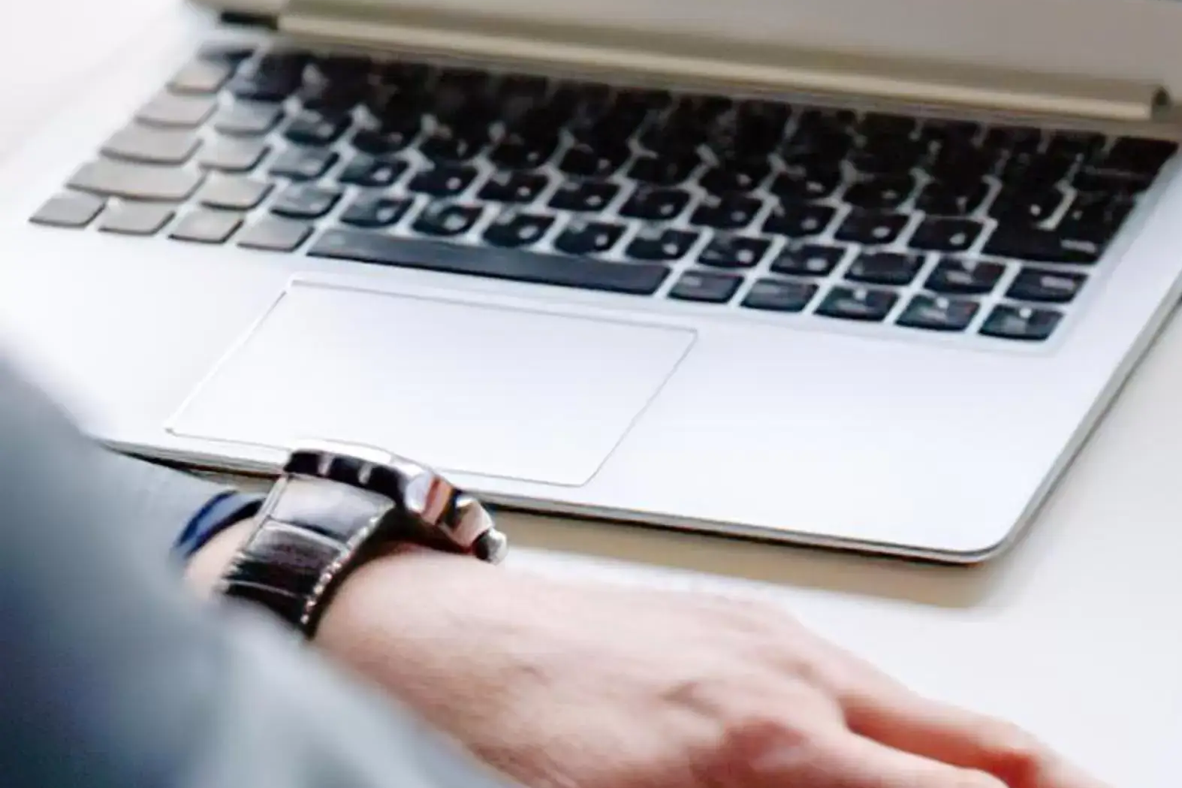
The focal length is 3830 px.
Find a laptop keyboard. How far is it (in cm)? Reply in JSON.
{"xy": [618, 187], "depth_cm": 105.1}
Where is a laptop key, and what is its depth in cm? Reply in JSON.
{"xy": [492, 264], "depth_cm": 102.1}
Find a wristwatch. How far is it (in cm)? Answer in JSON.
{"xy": [348, 527], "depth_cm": 88.0}
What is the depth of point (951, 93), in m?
1.08
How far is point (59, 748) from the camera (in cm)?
55.1
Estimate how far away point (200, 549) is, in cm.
89.1
